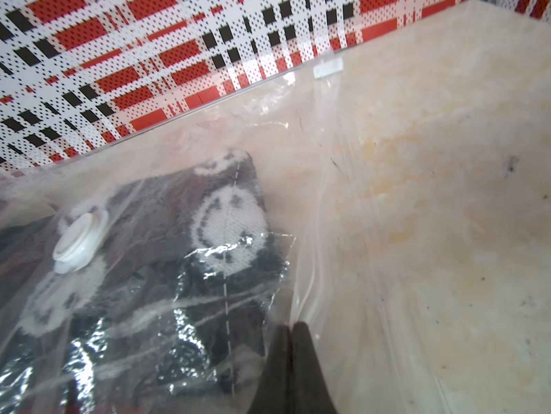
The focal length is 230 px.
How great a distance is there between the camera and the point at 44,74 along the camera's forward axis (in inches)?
15.34

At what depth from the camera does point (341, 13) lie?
16.20 inches

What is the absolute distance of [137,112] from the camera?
0.47 meters

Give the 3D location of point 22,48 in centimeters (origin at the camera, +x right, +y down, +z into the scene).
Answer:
(-37.1, -21.7, 36.1)

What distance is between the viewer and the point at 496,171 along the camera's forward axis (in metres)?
0.21

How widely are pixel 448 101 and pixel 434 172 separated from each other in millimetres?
109

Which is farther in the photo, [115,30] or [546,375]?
[115,30]

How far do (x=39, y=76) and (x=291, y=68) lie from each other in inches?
16.47

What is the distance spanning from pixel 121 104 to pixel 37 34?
0.406 feet

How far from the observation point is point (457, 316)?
0.16 m

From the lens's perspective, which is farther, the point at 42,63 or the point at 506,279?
the point at 42,63

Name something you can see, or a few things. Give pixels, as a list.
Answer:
- vacuum bag [288, 143]

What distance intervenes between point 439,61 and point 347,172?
8.94 inches

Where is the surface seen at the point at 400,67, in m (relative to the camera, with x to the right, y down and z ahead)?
(0.186, -0.194, 0.332)

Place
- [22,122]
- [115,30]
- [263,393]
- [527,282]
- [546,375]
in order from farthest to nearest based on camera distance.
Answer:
[22,122] > [115,30] > [527,282] > [546,375] > [263,393]

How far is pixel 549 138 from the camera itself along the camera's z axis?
20.8cm

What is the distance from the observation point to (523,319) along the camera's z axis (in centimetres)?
14.8

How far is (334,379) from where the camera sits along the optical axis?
0.16m
